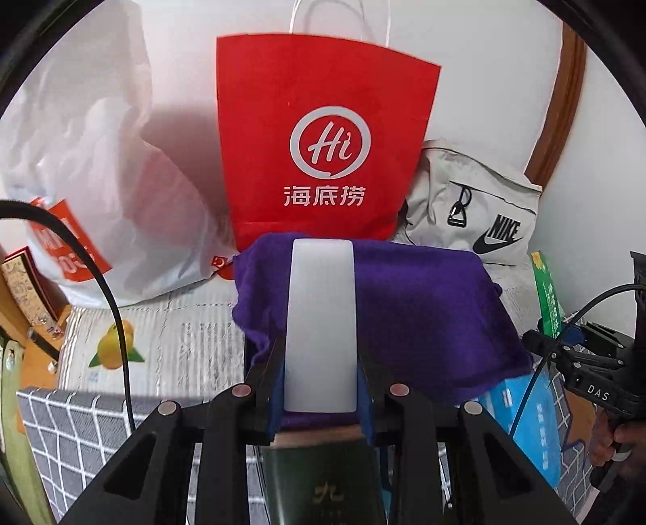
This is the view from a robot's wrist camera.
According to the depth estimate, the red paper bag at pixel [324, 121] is 209 mm from the camera.
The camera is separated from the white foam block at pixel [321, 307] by 109 mm.
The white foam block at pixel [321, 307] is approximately 30 mm in width.
